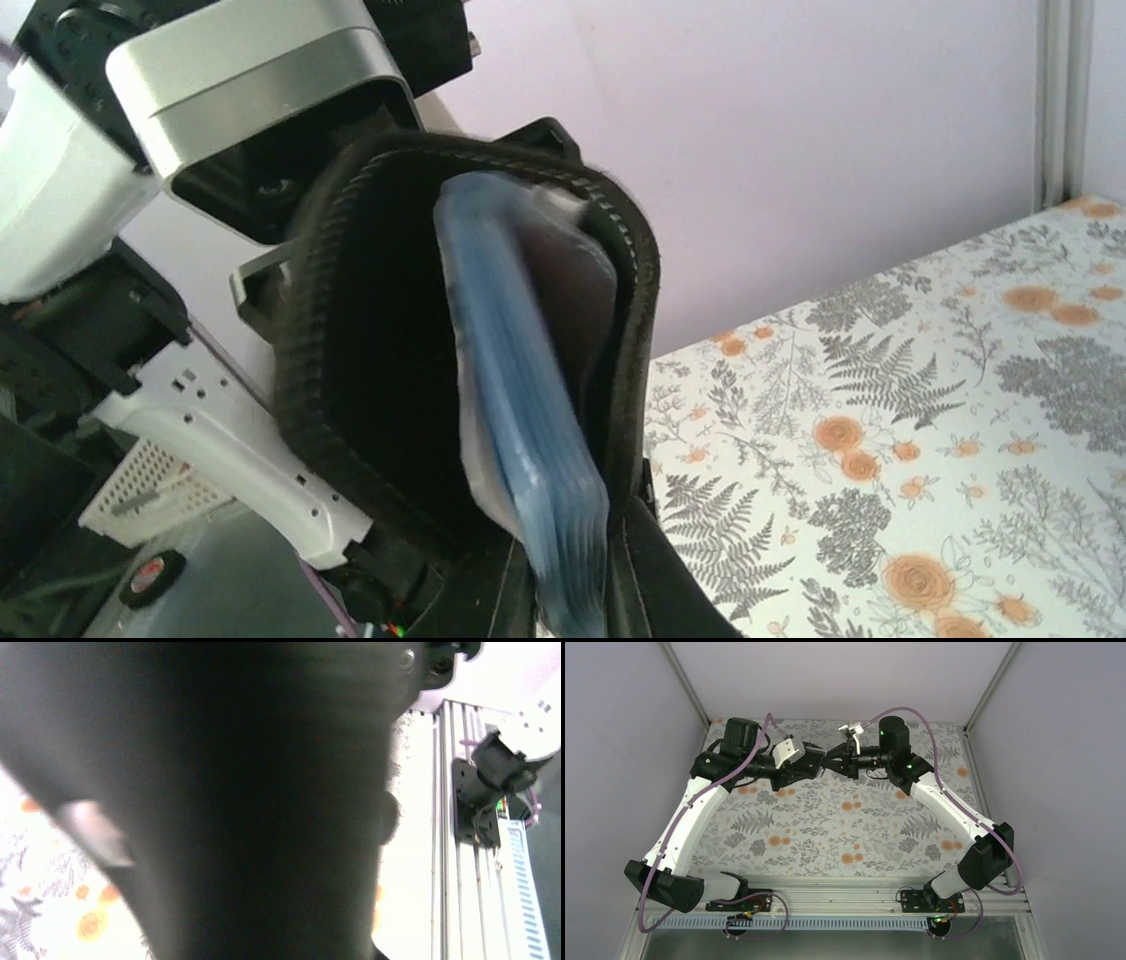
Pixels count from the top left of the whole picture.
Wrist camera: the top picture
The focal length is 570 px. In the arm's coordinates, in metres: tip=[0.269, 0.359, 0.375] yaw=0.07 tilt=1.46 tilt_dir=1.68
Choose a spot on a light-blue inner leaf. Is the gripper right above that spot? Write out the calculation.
Light-blue inner leaf: pixel (517, 399)
Spot straight below the gripper: (576, 526)
Offset right in the image ≈ 0.003 m
Offset up in the image ≈ -0.002 m
Image right, in the arm's axes = (cos(yaw), sin(yaw)) = (cos(0.07), sin(0.07)) = (0.998, 0.070)
Image up, in the arm's axes = (-sin(yaw), cos(yaw)) = (-0.070, 0.998)
Move = offset right × image right + offset up × image up = 0.003 × (0.998, 0.070) + (-0.002) × (-0.070, 0.998) = (0.003, -0.002) m
Goal = tip + move = (0.269, 0.359) + (0.003, -0.002) = (0.272, 0.357) m
Distance to move = √(0.003² + (-0.002)²) = 0.004 m
Lined up (within 0.02 m)? 0.004 < 0.02, so yes
